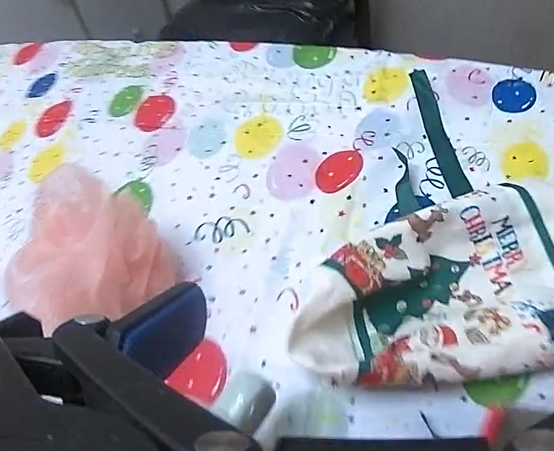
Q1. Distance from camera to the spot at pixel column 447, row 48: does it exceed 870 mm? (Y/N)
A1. Y.

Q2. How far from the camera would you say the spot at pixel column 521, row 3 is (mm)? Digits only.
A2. 988

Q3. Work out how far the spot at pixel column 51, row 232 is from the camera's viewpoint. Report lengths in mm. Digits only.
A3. 298

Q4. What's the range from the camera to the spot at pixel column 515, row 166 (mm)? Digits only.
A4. 355

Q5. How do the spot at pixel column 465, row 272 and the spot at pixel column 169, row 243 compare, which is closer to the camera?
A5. spot at pixel column 465, row 272

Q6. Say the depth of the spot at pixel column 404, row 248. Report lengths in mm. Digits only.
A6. 308

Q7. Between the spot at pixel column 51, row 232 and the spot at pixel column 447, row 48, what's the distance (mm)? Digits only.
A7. 1069

